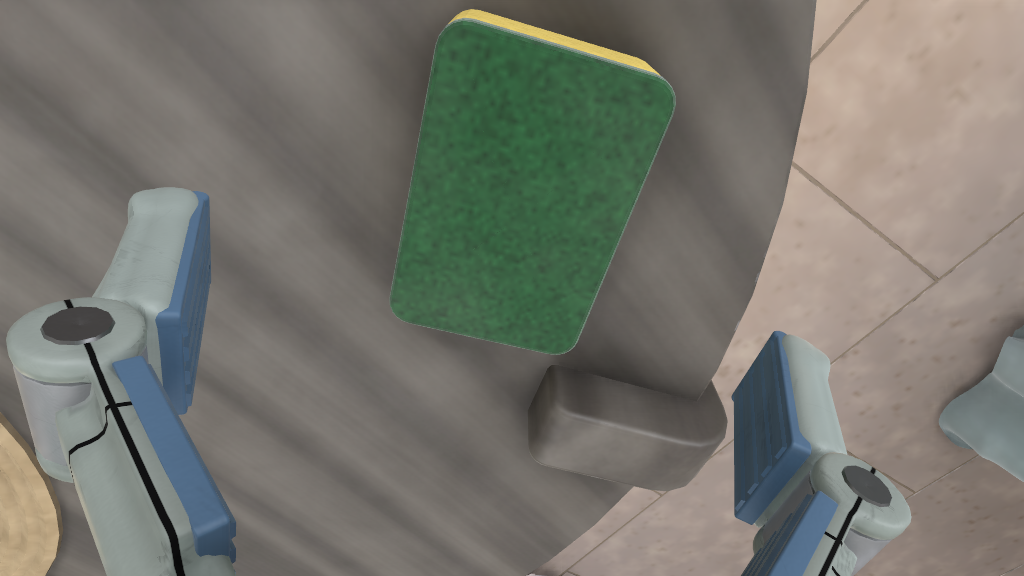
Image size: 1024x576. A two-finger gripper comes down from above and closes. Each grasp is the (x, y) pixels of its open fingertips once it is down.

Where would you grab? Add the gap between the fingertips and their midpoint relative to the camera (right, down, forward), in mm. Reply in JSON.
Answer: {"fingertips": [[385, 151], [640, 217]], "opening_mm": 87, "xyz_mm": [2, -34, 181]}

